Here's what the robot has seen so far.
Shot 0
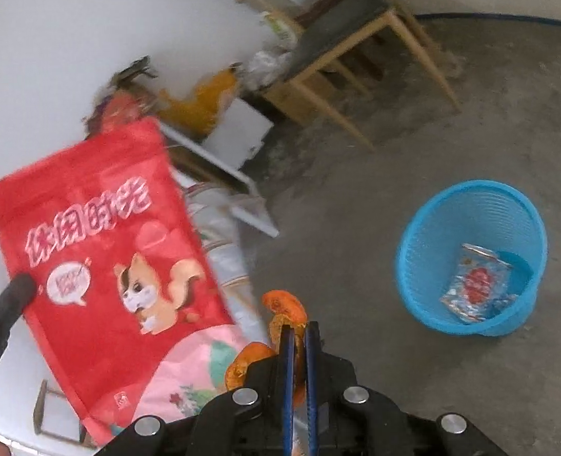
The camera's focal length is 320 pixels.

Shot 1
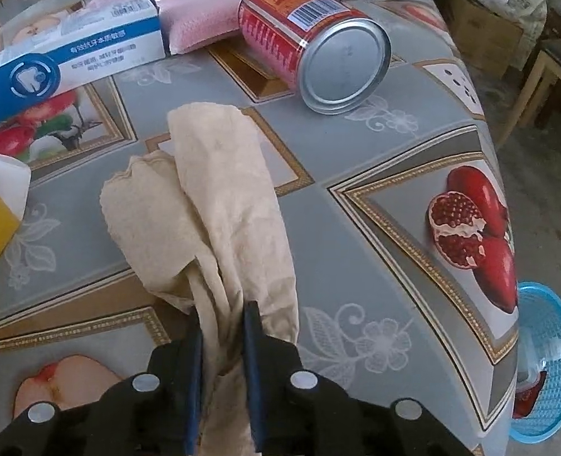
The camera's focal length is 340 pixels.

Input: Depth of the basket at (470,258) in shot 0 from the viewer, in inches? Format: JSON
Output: {"estimate_in": 21.6}
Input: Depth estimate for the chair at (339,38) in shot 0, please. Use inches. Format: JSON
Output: {"estimate_in": 28.2}
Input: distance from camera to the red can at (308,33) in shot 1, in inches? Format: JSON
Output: {"estimate_in": 6.0}
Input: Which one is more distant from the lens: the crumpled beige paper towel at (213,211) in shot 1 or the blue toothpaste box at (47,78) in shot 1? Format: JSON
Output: {"estimate": "blue toothpaste box"}
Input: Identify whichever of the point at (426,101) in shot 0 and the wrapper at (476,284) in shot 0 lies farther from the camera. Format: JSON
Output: {"estimate": "point at (426,101) in shot 0"}
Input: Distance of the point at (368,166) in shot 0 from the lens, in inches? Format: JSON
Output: {"estimate_in": 41.0}
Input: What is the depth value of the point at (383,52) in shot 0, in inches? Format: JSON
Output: {"estimate_in": 52.4}
